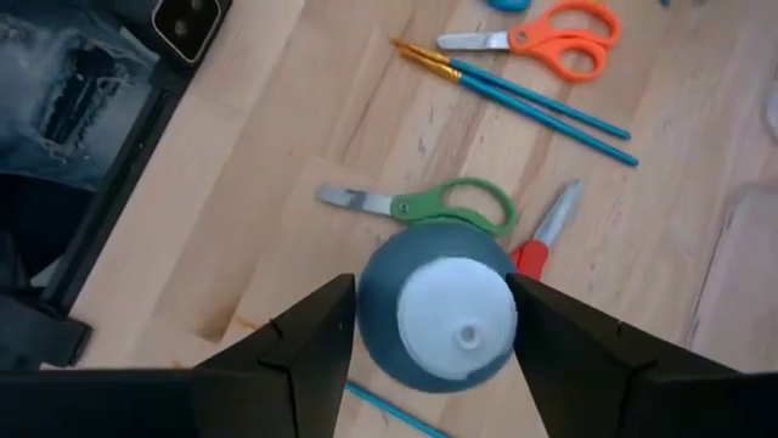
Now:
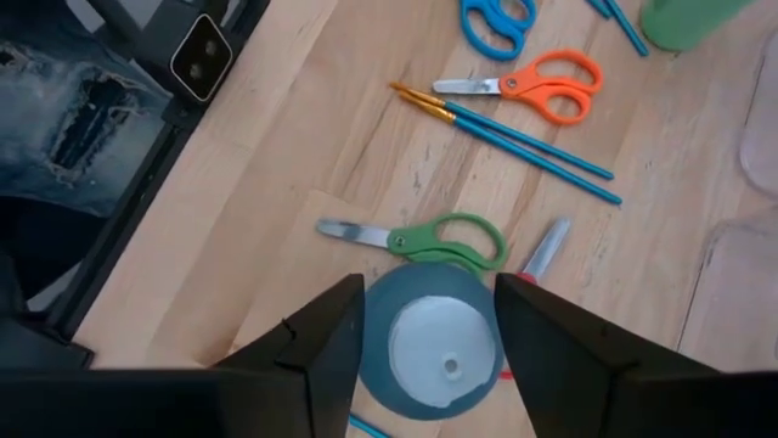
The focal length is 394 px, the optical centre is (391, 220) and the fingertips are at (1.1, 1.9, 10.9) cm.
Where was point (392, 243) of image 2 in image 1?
[395, 210]
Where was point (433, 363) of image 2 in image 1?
[447, 330]
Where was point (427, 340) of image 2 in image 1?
[441, 303]
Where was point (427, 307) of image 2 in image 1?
[442, 268]
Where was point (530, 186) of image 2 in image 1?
[541, 148]
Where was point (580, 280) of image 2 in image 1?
[593, 246]
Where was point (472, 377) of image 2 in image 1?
[491, 346]
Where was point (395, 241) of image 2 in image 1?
[399, 208]
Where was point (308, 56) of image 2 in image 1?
[303, 9]
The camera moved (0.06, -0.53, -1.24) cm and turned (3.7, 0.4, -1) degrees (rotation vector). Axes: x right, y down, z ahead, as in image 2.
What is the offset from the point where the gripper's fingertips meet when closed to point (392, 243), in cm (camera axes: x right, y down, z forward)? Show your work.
Match in image 1: (395, 210)
Lens distortion: small
Corrected for the turn = (395, 210) rotated by (-3.7, -0.4, 1) degrees = (392, 235)
Disparity in y = 235 - 243 = -8 px, too small to triangulate
Depth by eye ≈ 25.3 cm
Right of the camera = (x - centre x) × depth / focal length = (392 - 391) × 25.3 / 394 = 0.1 cm
Down from the camera = (y - centre y) × depth / focal length = (243 - 220) × 25.3 / 394 = 1.5 cm
From the fingertips = (right, down, depth) - fingertips = (0.1, 1.5, 25.3) - (1.1, 1.9, 10.9) = (-1.0, -0.4, 14.4) cm
Is that point where the fingertips would close? no
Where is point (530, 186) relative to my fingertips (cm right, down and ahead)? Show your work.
Match in image 1: (541, 148)
Lens distortion: small
Corrected for the turn = (541, 148) rotated by (-3.7, -0.4, 1) degrees = (537, 177)
Disparity in y = 177 - 186 = -9 px, too small to triangulate
Depth by eye ≈ 27.3 cm
Right of the camera = (x - centre x) × depth / focal length = (530 - 391) × 27.3 / 394 = 9.6 cm
Down from the camera = (y - centre y) × depth / focal length = (186 - 220) × 27.3 / 394 = -2.4 cm
From the fingertips = (right, down, depth) - fingertips = (9.6, -2.4, 27.3) - (1.1, 1.9, 10.9) = (8.5, -4.3, 16.4) cm
Is that point where the fingertips would close? no
